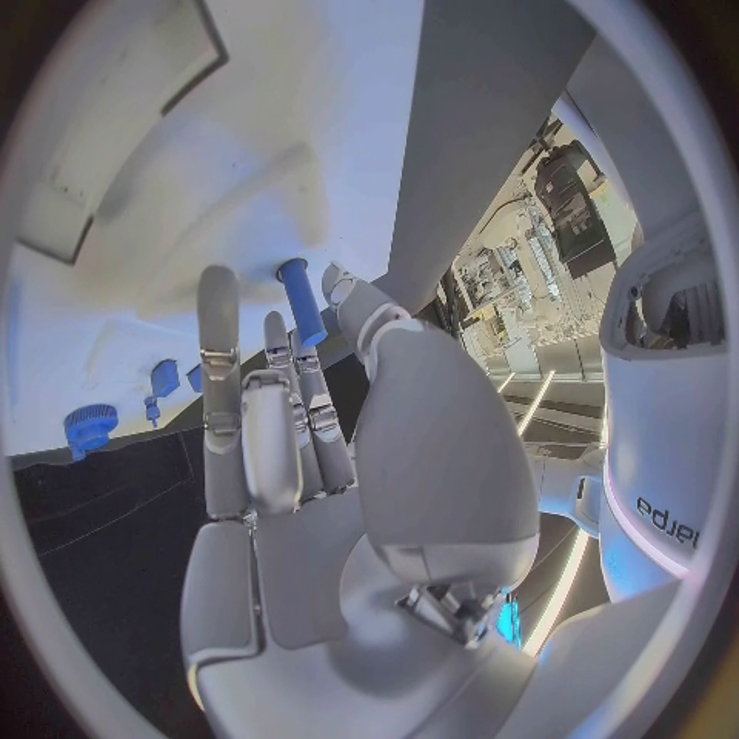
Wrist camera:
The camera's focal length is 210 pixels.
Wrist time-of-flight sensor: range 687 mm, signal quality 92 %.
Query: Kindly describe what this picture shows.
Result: A grey robotic hand reaches towards a blue cylinder on a pale surface, with several other blue parts to the left and a white robot body to the right.
Query: Tell me the distance from the viewpoint to the blue peg near <302, 302>. Use centimeters. No need to be exact. Digits only.
Result: 12
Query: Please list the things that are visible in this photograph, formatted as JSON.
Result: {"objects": ["grey robotic hand", "blue cylinder", "blue ridged knob-like part", "other small blue parts", "pale tabletop", "white robot body with dark lettering", "bright light strips"]}
Query: The spot at pixel <293, 183> is less than 16 cm from camera, true? (Y/N)
Result: Y
Query: closest to cam between the spot at pixel <487, 187> and the spot at pixel <356, 387>?
Result: spot at pixel <487, 187>
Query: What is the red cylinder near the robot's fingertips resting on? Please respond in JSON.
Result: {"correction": "The cylinder near the fingertips is blue, not red.", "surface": "a pale, whitish tabletop"}
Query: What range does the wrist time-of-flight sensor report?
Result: The wrist time-of-flight sensor reports a range of 687 mm.
